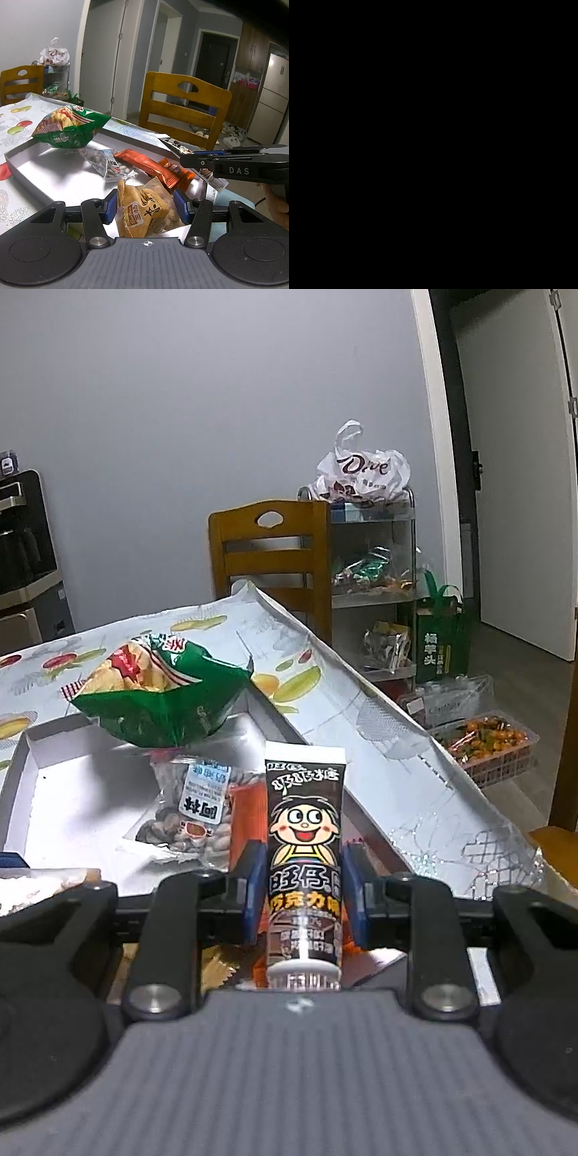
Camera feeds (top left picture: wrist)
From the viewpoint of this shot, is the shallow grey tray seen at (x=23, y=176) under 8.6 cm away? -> nope
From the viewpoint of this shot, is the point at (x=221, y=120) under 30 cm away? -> nope
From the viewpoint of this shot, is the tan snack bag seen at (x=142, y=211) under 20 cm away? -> yep
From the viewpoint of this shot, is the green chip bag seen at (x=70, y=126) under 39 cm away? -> yep
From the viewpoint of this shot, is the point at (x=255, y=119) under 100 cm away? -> nope
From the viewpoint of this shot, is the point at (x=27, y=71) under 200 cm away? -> yep
